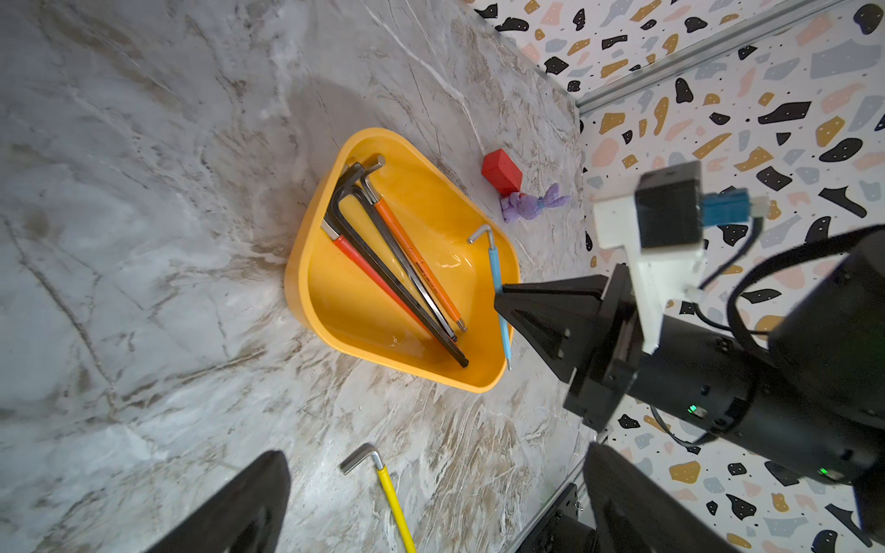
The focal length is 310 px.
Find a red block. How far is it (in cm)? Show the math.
Pixel: (502, 173)
Endpoints: (487, 154), (517, 191)
Apparent size = sqrt((517 - 487)^2 + (191 - 154)^2) = 48 px
Real size: about 6.4 cm
Distance from the camera = focal length * real size / apparent size = 310 * 6.4 / 48 = 41.3 cm
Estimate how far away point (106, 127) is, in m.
0.178
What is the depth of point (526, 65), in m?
0.518
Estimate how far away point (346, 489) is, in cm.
27.5
